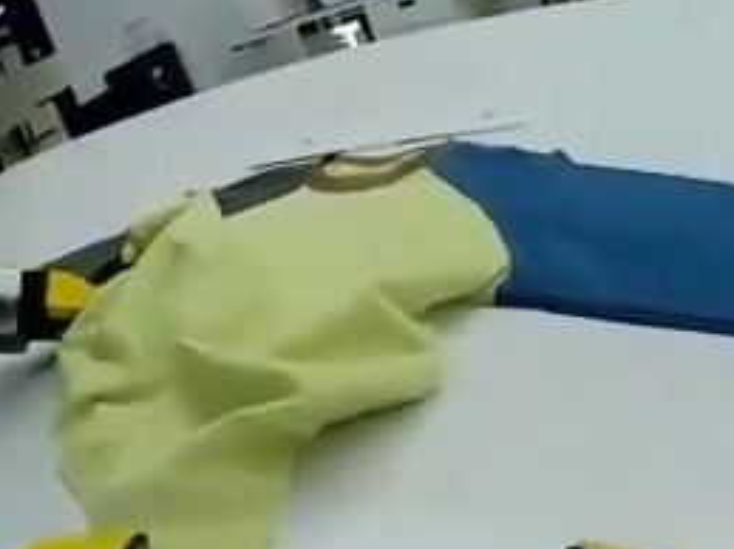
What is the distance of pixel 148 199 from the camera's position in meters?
0.65

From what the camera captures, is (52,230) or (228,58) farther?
(228,58)

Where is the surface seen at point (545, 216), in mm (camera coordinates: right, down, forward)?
(99, -32, 321)

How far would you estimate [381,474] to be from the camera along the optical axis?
209 millimetres

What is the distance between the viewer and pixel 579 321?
24.4cm

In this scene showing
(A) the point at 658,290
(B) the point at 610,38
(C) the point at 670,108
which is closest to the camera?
(A) the point at 658,290

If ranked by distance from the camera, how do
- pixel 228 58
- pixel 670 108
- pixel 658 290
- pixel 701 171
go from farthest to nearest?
pixel 228 58, pixel 670 108, pixel 701 171, pixel 658 290

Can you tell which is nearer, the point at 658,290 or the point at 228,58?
the point at 658,290

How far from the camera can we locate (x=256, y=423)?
20.8 centimetres

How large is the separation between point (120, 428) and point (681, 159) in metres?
0.35

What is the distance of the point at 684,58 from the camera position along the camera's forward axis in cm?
50.0

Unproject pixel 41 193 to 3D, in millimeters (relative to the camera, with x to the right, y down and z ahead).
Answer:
(-609, -150, 994)

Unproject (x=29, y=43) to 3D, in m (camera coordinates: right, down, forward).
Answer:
(-2.054, -1.414, 3.038)

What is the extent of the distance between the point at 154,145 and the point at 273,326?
2.575 ft

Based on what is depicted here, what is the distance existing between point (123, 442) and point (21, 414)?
0.13 metres

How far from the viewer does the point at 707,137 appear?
0.35 meters

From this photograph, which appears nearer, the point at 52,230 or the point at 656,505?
the point at 656,505

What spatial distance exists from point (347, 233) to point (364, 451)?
0.612 ft

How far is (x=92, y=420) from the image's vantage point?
0.28 metres

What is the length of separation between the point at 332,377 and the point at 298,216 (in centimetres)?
23.2

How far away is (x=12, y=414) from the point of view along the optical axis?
0.33m

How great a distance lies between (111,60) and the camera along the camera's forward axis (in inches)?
107.85

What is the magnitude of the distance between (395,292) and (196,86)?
9.006 ft
